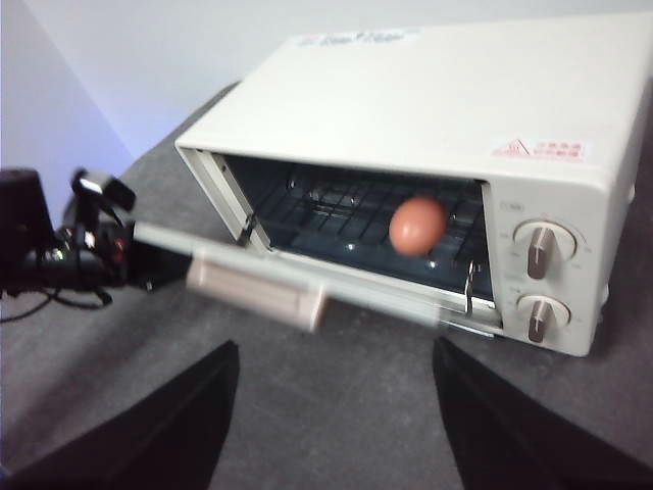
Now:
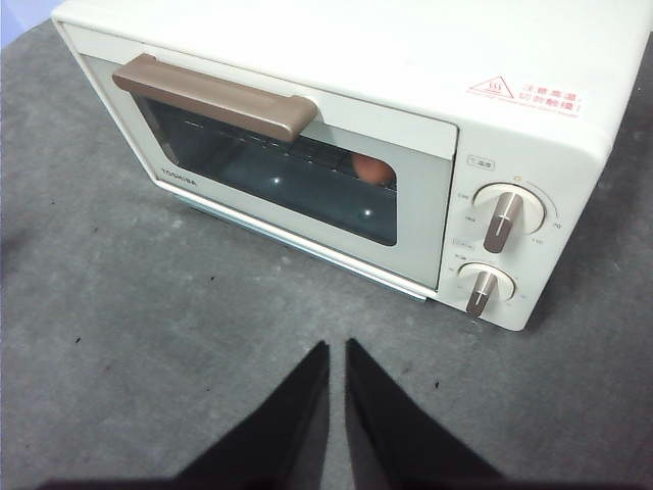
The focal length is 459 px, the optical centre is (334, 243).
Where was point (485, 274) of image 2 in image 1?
[539, 302]
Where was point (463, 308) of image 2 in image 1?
[528, 339]
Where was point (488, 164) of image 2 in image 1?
[518, 207]
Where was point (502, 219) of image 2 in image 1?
[537, 249]
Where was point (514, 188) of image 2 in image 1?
[544, 223]
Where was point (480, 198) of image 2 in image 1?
[518, 236]
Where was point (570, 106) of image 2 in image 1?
[576, 154]
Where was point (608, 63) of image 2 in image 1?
[606, 116]
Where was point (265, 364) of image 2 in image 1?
[355, 406]
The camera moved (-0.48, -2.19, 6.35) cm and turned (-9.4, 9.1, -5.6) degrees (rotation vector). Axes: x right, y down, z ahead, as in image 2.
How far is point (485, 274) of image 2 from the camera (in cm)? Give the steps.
Match in image 1: (539, 302)
Lens distortion: small
Corrected for the turn = (539, 302) rotated by (9.4, -9.1, 5.6) degrees = (452, 240)
Parallax in y = 240 - 274 = -34 px
Pixels from centre = 240 - 243 = -3 px
Depth = (focal length * move down - pixels from centre * move ahead) / parallax = (459 * (-2.19) - (-3) * 6.35) / (-34) = (-1005.21 - (-19.05)) / (-34) = -986.16 / (-34) = 29.0 cm
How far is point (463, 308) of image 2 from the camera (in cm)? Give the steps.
Match in image 1: (528, 339)
Lens distortion: small
Corrected for the turn = (528, 339) rotated by (9.4, -9.1, 5.6) degrees = (438, 273)
Parallax in y = 273 - 308 = -35 px
Pixels from centre = 273 - 243 = 30 px
Depth = (focal length * move down - pixels from centre * move ahead) / parallax = (459 * (-2.19) - 30 * 6.35) / (-35) = (-1005.21 - 190.5) / (-35) = -1195.71 / (-35) = 34.2 cm
